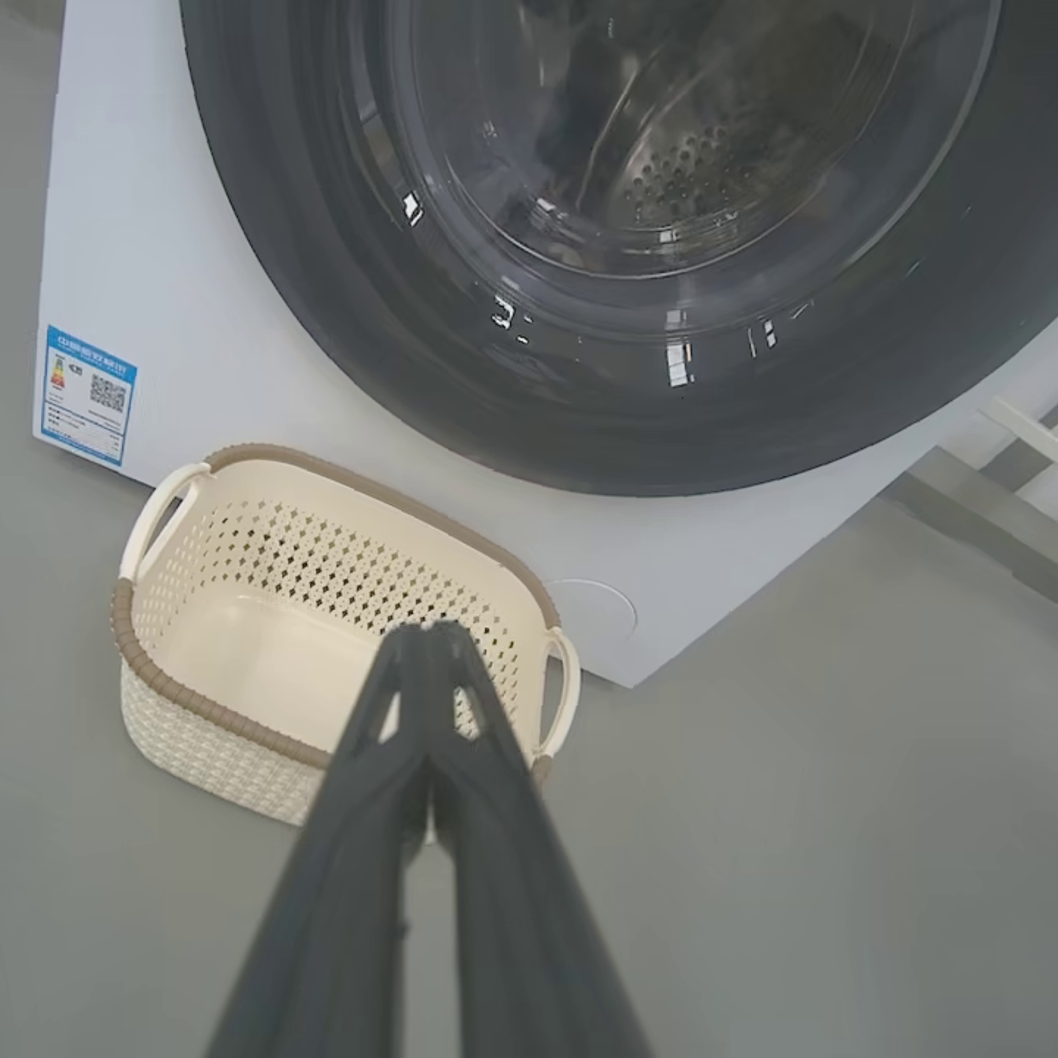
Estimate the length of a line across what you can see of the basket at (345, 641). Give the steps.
True size ≈ 22.9 cm
Opposite edges: (271, 816), (406, 500)
Apparent size = sqrt((406 - 271)^2 + (816 - 500)^2) = 344 px
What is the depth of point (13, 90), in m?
0.86
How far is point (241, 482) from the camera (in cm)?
50.0
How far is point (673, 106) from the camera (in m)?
0.37
